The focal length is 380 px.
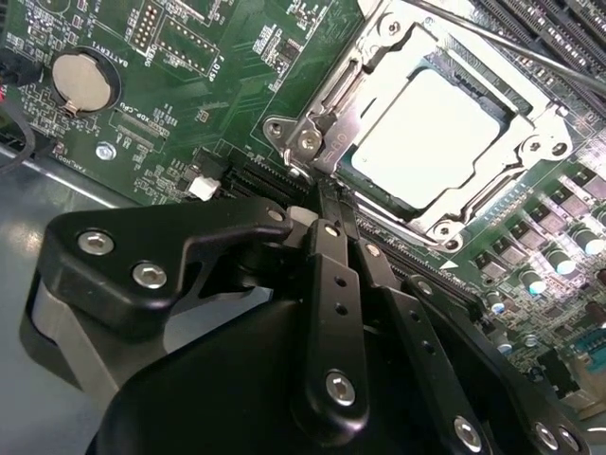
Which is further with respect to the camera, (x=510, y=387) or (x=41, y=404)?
(x=41, y=404)

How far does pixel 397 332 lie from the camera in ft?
0.283

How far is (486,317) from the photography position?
0.177 meters

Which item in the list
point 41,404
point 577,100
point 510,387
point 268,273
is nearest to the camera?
point 510,387

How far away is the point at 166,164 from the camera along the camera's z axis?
0.503 ft

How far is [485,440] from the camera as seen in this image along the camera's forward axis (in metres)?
0.065

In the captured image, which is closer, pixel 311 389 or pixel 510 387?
pixel 311 389

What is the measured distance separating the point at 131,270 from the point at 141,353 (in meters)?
0.015

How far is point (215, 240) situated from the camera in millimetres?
91

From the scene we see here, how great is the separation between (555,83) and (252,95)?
0.107 metres

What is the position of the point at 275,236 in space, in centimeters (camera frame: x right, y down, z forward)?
(-0.7, 0.3, 10.6)

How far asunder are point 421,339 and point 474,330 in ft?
0.100

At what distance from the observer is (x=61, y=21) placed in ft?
0.411

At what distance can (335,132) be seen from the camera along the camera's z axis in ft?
0.446

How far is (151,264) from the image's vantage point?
7.3 centimetres

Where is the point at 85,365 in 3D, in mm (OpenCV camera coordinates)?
(-38, 25, 65)

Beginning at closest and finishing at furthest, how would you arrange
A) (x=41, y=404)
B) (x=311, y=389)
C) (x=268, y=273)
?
1. (x=311, y=389)
2. (x=268, y=273)
3. (x=41, y=404)

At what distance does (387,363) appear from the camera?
0.274 feet

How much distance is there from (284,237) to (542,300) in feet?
0.497

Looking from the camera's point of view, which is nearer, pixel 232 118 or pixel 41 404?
pixel 232 118

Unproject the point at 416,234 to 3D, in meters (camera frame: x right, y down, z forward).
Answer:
(0.050, 0.004, 0.164)

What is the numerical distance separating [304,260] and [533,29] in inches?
4.14

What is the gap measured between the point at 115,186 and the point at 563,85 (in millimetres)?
176
